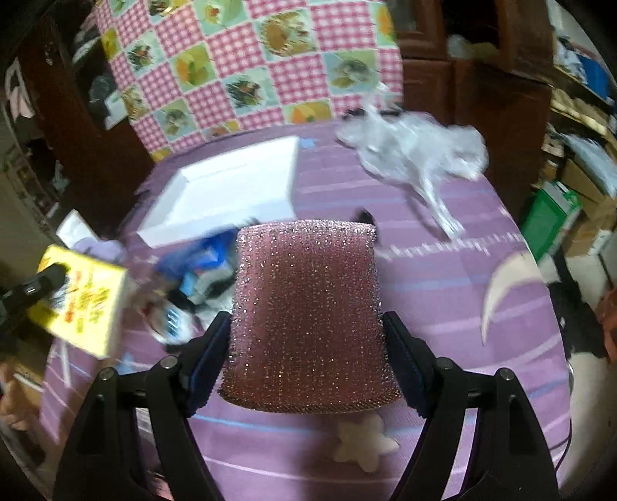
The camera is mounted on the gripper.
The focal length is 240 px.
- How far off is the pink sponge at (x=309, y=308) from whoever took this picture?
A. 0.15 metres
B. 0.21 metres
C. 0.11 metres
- C
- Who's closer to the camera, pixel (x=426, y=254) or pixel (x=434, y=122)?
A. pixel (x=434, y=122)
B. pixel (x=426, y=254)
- B
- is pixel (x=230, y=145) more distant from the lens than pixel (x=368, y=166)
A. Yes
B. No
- A
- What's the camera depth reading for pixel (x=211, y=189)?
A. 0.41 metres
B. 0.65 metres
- A
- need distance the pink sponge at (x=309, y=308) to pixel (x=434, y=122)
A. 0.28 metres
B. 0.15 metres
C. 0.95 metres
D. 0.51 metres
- D
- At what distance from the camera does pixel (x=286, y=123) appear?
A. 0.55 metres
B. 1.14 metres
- A
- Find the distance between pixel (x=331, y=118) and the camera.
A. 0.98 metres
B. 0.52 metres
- B
